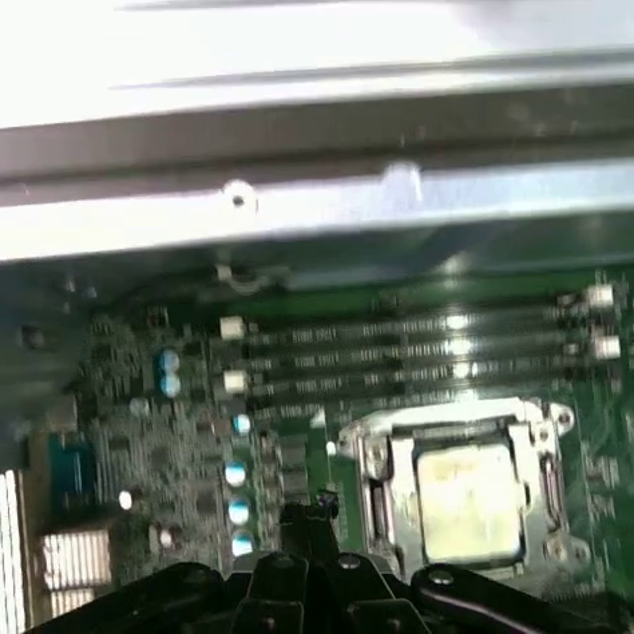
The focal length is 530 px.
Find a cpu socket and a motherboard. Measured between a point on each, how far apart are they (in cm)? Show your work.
Cpu socket: pixel (459, 476), depth: about 21.4 cm
Motherboard: pixel (502, 426), depth: about 21.8 cm
Offset across the image: about 2.8 cm
Depth offset = 21.8 - 21.4 = 0.4 cm
Distance = sqrt(offset across the image^2 + depth offset^2) = sqrt(2.8^2 + 0.4^2) = 2.8 cm
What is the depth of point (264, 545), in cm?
21.7
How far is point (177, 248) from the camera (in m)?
0.08
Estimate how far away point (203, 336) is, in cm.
22.2
